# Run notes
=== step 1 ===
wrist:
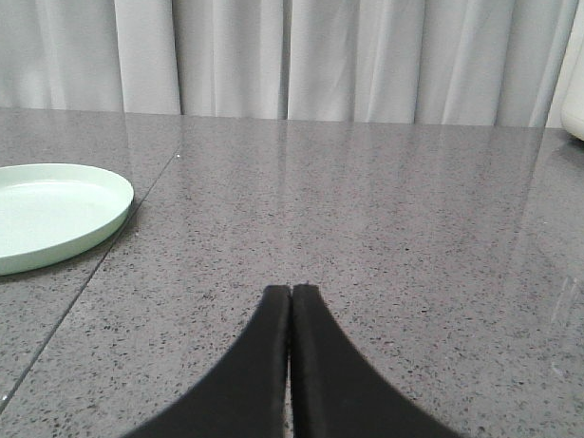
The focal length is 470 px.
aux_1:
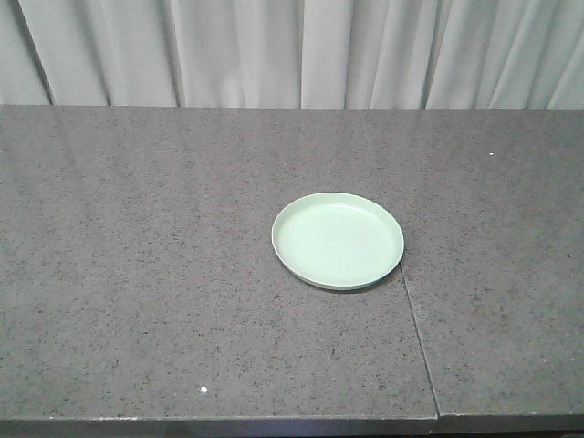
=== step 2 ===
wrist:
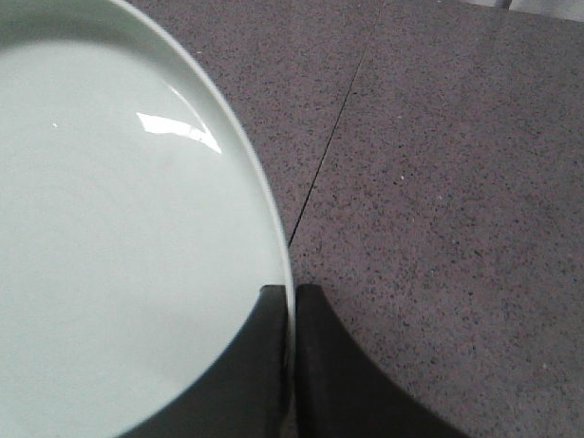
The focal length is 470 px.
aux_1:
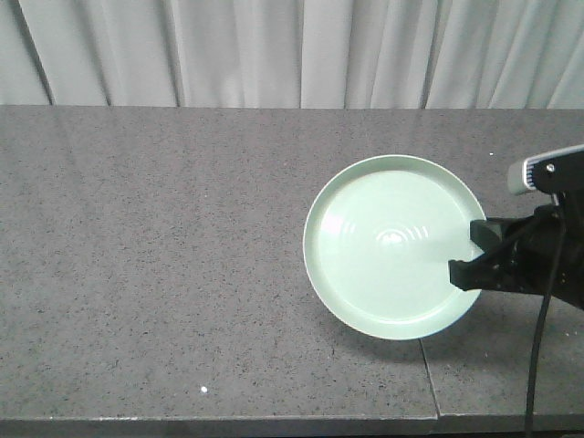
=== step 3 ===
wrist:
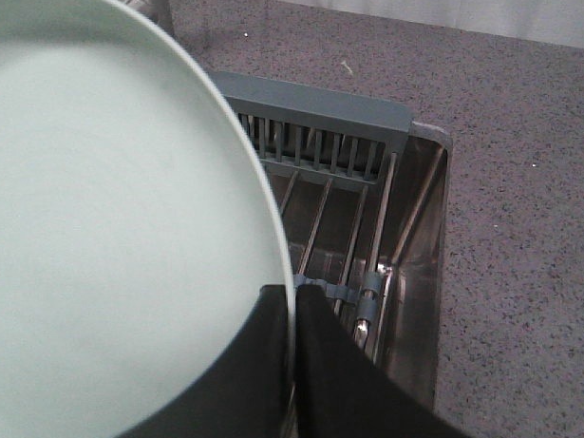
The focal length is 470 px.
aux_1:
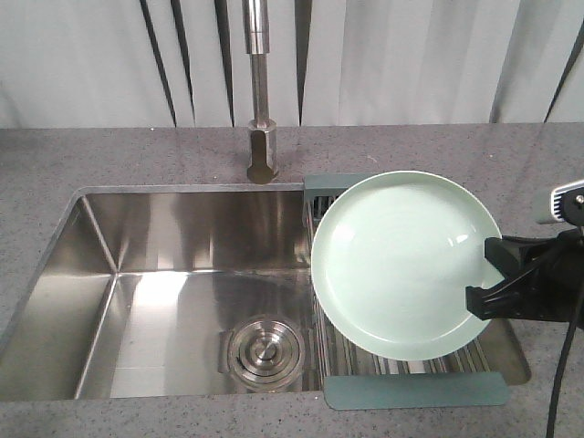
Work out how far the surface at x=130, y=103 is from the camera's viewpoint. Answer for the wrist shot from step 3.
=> 143 mm
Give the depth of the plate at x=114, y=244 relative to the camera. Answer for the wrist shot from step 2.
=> 149 mm
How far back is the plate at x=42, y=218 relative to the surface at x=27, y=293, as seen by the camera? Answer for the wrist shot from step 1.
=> 89 mm
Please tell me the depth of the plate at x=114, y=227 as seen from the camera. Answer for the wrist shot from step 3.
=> 148 mm
